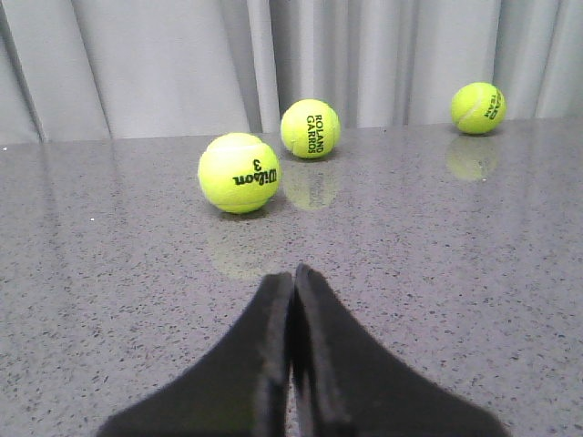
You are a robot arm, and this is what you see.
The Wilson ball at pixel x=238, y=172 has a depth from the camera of 34.6 centimeters.
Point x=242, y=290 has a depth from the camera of 27.5 centimeters.
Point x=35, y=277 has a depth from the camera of 30.2 centimeters.
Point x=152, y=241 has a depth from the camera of 34.2 centimeters.
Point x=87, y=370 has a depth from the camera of 21.9 centimeters.
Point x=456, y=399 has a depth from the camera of 6.4 centimeters.
